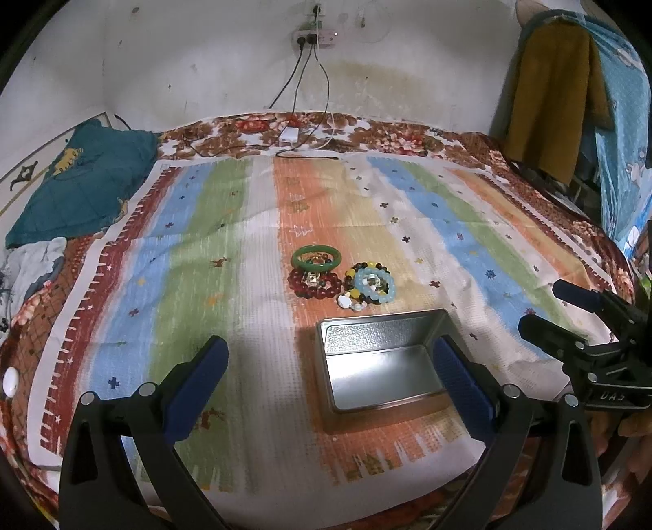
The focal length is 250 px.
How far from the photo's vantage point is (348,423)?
0.181m

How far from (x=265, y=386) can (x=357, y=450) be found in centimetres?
11.2

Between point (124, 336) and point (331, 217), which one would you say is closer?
point (124, 336)

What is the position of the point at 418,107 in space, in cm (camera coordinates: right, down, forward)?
(44.2, -80.8, 101.0)

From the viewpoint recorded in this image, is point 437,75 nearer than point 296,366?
No

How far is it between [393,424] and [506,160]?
137.3cm

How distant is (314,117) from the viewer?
936 mm

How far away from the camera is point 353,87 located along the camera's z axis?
0.907 metres

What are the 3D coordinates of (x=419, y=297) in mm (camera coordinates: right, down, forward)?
(131, 42, 354)

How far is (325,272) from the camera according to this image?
37.2cm

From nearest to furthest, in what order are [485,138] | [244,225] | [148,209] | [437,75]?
[244,225] → [148,209] → [437,75] → [485,138]

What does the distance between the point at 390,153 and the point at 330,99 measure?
396mm

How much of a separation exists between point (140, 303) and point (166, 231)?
0.189 meters

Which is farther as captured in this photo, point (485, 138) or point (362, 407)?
point (485, 138)

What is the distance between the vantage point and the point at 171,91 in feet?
2.327

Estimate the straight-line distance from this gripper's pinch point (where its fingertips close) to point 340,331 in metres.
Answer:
0.114

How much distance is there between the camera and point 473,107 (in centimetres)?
102.0

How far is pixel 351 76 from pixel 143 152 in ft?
2.930

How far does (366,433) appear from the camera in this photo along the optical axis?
204 millimetres

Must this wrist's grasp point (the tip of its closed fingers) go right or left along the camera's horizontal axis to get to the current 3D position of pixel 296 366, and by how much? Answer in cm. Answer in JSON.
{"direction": "left", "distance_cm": 3.7}

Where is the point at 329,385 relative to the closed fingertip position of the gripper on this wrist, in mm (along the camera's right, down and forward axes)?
(-1, 56, 50)

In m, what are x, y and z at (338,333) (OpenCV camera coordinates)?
(0.007, 0.064, 0.242)

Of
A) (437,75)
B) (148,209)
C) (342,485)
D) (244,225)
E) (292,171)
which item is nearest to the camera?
(342,485)

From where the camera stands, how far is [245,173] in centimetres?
60.9

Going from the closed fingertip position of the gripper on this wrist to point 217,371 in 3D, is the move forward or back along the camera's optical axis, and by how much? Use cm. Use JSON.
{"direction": "back", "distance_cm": 3.7}

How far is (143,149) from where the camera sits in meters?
0.604

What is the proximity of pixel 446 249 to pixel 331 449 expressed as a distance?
395 mm
